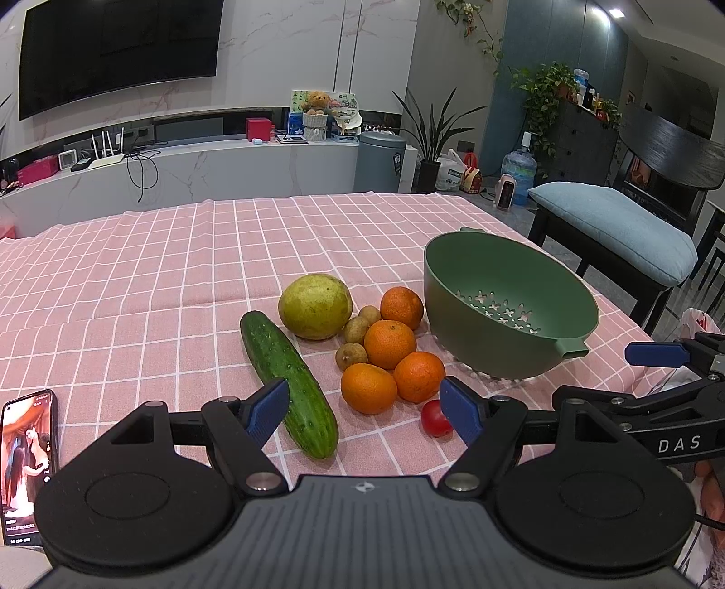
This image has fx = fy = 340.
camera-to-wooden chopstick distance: not in the image
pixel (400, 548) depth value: 0.04 m
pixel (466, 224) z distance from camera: 0.64 m
